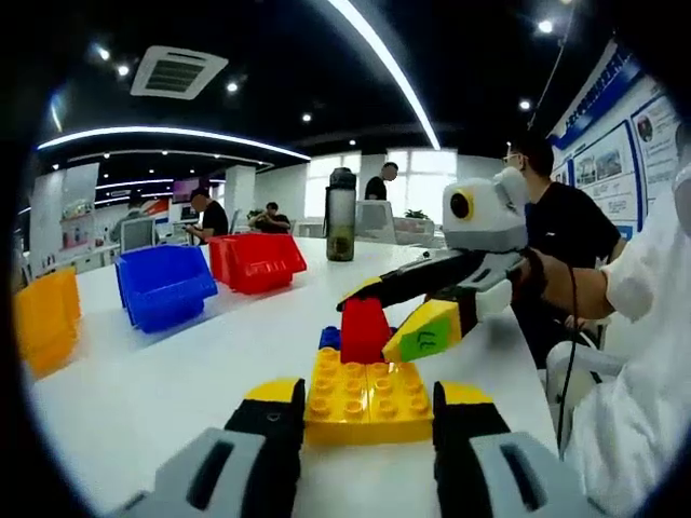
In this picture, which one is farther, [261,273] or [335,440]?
[261,273]

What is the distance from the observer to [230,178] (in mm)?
5311

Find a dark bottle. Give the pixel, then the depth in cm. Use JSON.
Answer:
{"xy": [341, 217], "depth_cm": 55.3}

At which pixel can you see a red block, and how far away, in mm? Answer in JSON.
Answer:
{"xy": [362, 330], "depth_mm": 142}

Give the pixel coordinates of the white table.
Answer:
(162, 378)

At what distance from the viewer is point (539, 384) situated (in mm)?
127

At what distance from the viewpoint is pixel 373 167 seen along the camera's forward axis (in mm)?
4848

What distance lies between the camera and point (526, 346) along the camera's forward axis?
184 mm

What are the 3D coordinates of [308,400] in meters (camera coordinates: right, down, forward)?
(-0.027, 0.063, 0.105)

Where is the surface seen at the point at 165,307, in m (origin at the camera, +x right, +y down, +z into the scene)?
(-0.201, 0.029, 0.170)

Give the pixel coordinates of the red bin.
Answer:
(259,262)

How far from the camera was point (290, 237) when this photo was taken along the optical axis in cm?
36.5

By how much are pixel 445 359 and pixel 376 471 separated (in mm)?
118

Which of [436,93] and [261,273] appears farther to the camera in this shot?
[436,93]

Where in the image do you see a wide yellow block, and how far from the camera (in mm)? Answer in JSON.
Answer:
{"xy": [366, 401], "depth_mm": 103}

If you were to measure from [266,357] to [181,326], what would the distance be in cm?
12.4

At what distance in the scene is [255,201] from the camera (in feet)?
20.04

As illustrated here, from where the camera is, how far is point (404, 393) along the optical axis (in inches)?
4.20

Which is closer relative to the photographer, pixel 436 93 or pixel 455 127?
pixel 436 93

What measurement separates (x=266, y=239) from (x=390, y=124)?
4.37m

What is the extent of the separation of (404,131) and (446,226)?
4.43m

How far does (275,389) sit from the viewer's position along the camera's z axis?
9.2cm

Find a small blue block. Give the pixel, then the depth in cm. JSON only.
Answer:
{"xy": [330, 338], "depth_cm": 16.1}
